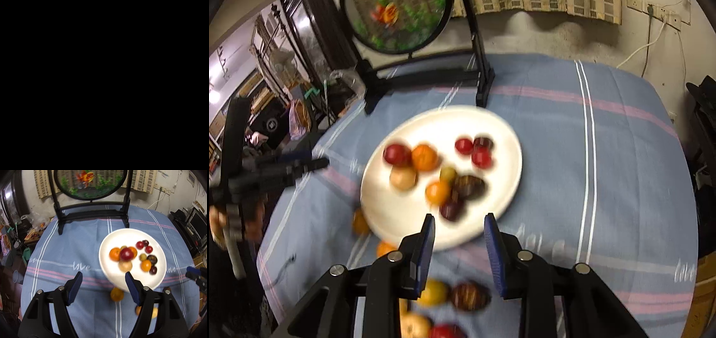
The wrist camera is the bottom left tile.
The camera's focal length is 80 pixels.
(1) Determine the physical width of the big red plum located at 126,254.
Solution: Around 4.1 cm.
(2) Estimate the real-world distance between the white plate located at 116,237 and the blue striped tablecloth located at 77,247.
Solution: Around 15.6 cm.
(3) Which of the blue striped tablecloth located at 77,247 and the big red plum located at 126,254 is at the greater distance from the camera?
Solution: The blue striped tablecloth.
